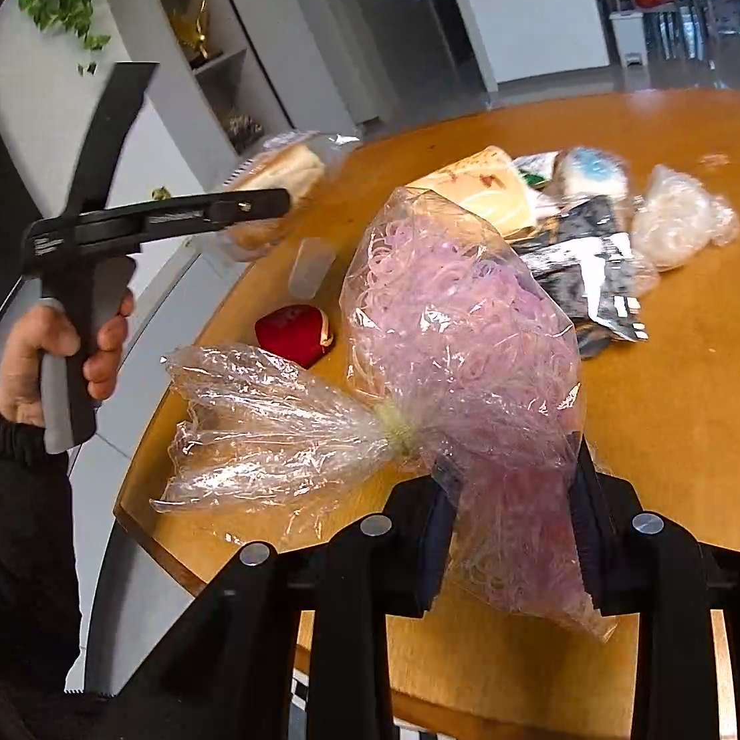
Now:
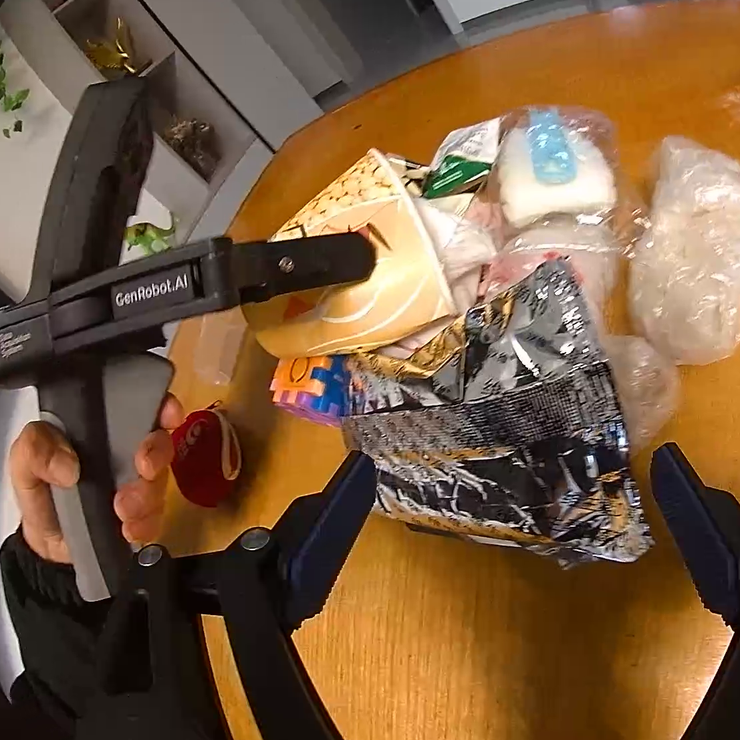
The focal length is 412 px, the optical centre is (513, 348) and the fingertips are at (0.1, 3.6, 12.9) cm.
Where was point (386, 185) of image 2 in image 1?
[501, 161]
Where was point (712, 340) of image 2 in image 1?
[674, 251]
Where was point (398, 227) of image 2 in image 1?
[510, 180]
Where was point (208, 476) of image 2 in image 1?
[302, 341]
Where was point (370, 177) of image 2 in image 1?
[491, 156]
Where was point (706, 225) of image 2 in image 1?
[673, 202]
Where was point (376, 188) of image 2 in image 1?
[495, 161]
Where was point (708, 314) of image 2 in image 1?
[672, 238]
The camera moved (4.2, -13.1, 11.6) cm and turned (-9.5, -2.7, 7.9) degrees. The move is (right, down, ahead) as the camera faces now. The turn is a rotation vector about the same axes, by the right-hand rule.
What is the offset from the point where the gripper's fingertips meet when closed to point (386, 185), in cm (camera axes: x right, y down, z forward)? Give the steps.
Same point in image 1: (501, 161)
Lens distortion: too large to triangulate
Depth by eye: about 16.5 cm
Right of the camera: about -5.6 cm
Down from the camera: about -7.2 cm
From the fingertips = (right, down, depth) - fingertips = (-5.6, -7.2, 16.5) - (0.1, 3.6, 12.9) = (-5.7, -10.8, 3.6) cm
If I closed now, would that point be between the fingertips? no
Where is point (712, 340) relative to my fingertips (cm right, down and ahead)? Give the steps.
Same point in image 1: (674, 251)
Lens distortion: too large to triangulate
Depth by eye: about 14.6 cm
Right of the camera: about 7.7 cm
Down from the camera: about -0.3 cm
From the fingertips = (right, down, depth) - fingertips = (7.7, -0.3, 14.6) - (0.1, 3.6, 12.9) = (7.6, -3.9, 1.7) cm
If I closed now, would that point be between the fingertips? no
